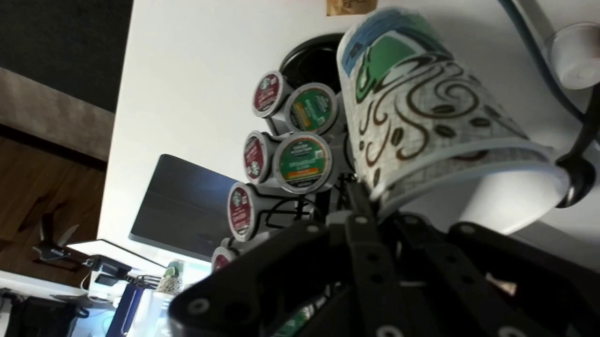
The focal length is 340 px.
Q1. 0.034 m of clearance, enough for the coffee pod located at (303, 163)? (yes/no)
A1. No

